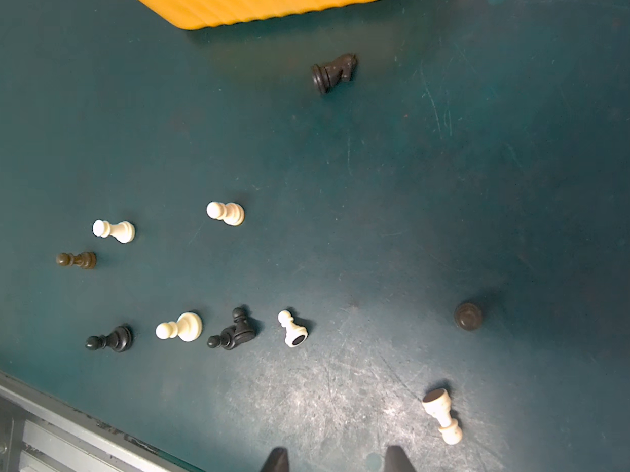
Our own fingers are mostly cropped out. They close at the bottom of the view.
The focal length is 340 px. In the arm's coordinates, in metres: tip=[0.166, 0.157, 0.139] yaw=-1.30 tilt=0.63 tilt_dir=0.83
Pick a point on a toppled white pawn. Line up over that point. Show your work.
Toppled white pawn: pixel (443, 415)
Spot straight below the gripper: (403, 374)
Offset right in the image ≈ 0.025 m
Offset up in the image ≈ -0.018 m
Image right, in the arm's axes = (cos(yaw), sin(yaw)) = (cos(-1.30), sin(-1.30)) = (0.267, -0.964)
Image up, in the arm's axes = (-sin(yaw), cos(yaw)) = (0.964, 0.267)
Move = offset right * image right + offset up * image up = 0.025 * (0.267, -0.964) + (-0.018) * (0.964, 0.267) = (-0.011, -0.029) m
New position = tip + move = (0.166, 0.157) + (-0.011, -0.029) = (0.155, 0.128) m
Distance to move = sqrt((-0.011)^2 + (-0.029)^2) = 0.031 m
Lined up already (within 0.02 m)? 0.031 >= 0.02, so no
